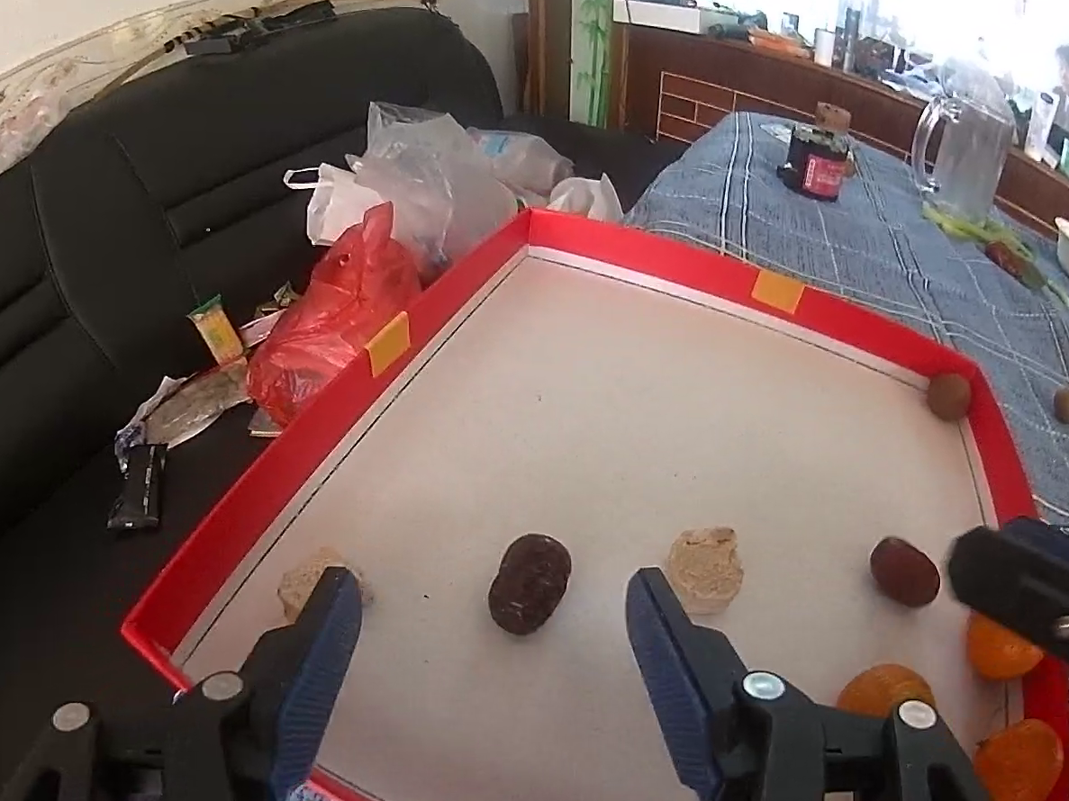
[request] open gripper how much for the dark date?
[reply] Approximately 0.7 inches.
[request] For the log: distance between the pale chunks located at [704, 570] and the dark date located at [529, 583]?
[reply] Approximately 1.9 inches.
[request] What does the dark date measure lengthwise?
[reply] Approximately 1.0 inches.
